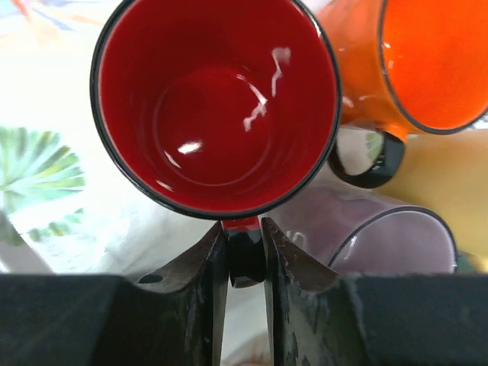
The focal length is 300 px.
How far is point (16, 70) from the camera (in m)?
0.16
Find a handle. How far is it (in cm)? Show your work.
Position in the image: (246, 257)
Edge pixels: (227, 255), (263, 249)
Span in pixels = √((263 - 227)² + (255 - 249)²) = 36 px
Physical span ≈ 1.5 cm
Distance = focal length · physical span / span in pixels = 300 · 1.5 / 36 = 12.5 cm
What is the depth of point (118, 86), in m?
0.11
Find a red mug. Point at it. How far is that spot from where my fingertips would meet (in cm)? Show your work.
Where the fingertips would meet: at (243, 225), depth ≈ 14.9 cm
Red mug: at (216, 93), depth ≈ 14.9 cm
Ahead = object depth - fingertip depth = 14.9 - 14.9 = 0.0 cm
Right of the fingertips ≈ -1.4 cm
Down from the fingertips ≈ -6.6 cm
Total distance = √(ahead² + right² + down²) = √(0.0² + (-1.4)² + (-6.6)²) = 6.7 cm
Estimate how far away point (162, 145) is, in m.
0.15
